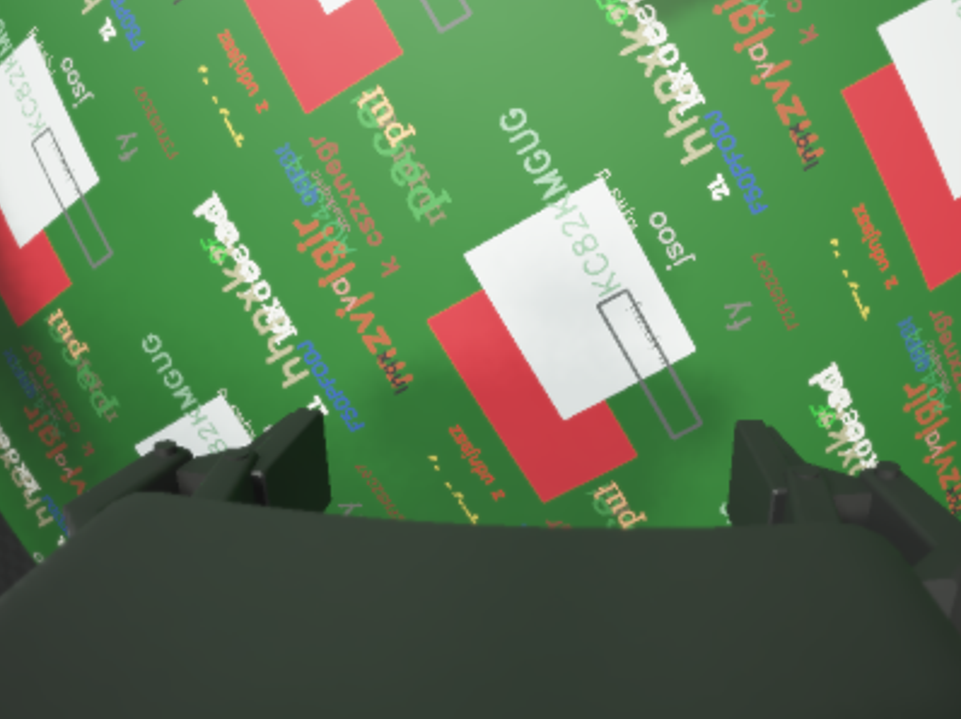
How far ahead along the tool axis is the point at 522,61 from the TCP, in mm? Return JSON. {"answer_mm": 149}
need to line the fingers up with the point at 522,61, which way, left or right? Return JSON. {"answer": "left"}
